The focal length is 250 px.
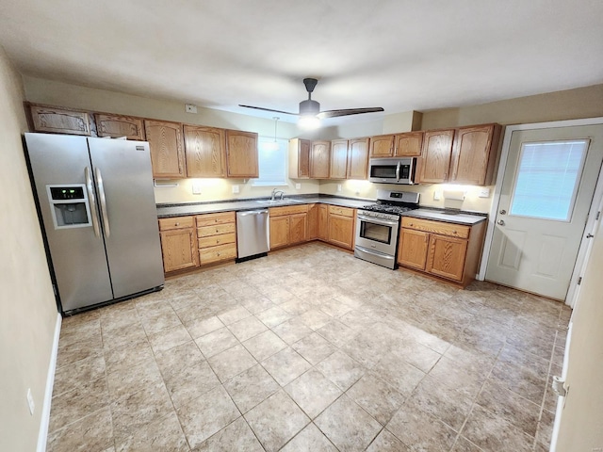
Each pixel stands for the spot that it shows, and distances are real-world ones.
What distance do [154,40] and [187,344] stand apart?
2535 mm

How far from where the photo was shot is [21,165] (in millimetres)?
2064

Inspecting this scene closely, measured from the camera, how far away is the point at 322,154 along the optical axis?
516 centimetres

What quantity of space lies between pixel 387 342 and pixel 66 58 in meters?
3.93

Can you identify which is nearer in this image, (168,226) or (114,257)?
(114,257)

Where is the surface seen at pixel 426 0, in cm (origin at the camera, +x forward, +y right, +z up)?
(141, 71, 129)

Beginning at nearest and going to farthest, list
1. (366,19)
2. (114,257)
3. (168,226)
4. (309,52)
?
1. (366,19)
2. (309,52)
3. (114,257)
4. (168,226)

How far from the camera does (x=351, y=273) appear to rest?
3840mm

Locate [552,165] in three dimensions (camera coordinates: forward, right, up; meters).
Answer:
(2.97, 3.02, 0.73)

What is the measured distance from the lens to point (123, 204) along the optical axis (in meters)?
2.76

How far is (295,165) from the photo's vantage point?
5.13 meters

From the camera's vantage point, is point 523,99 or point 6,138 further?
point 523,99

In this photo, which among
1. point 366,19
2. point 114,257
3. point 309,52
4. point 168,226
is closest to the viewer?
point 366,19

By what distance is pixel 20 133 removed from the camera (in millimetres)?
2182

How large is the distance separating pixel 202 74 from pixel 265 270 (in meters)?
2.69

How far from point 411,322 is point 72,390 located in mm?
2916

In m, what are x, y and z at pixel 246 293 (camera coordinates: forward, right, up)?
(3.17, -0.71, -0.87)

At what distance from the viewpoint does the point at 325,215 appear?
5.11 m

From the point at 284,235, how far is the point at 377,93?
2763 millimetres

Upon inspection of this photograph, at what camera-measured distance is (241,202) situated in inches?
180

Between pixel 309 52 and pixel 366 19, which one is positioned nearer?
pixel 366 19

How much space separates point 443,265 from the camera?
3477 millimetres

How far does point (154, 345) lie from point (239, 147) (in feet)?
10.1
